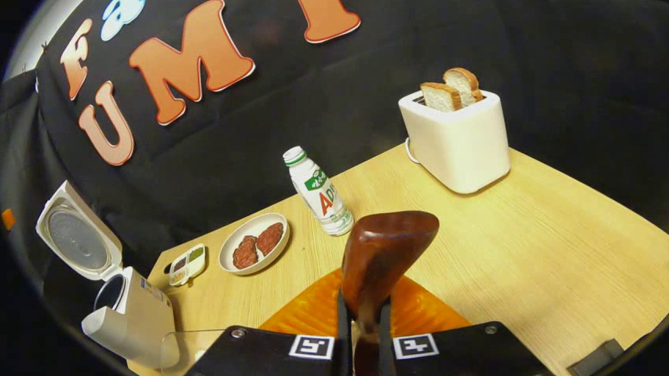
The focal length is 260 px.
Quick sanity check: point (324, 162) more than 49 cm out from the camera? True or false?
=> true
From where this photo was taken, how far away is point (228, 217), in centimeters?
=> 83.0 cm.
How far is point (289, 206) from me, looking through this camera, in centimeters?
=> 67.8 cm or so.
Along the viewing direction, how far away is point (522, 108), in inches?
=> About 23.5 in from the camera.
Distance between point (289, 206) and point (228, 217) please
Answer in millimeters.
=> Just about 299 mm.
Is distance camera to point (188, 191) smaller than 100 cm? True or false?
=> true
